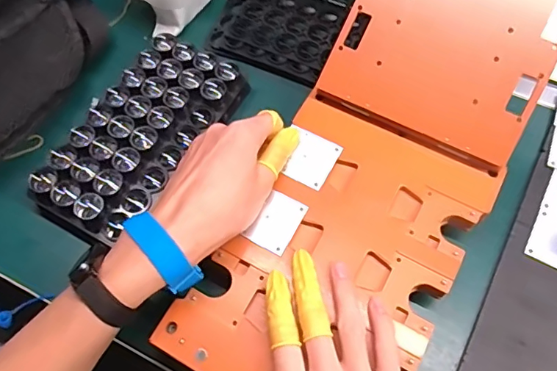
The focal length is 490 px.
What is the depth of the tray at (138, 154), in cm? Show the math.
Opposite edges: (212, 53), (57, 223)
Real span: about 20.0 cm
Span in the image = sqrt((212 - 57)^2 + (223 - 53)^2) = 230 px
Depth = focal length * real span / span in the image = 490 * 20.0 / 230 = 42.6 cm
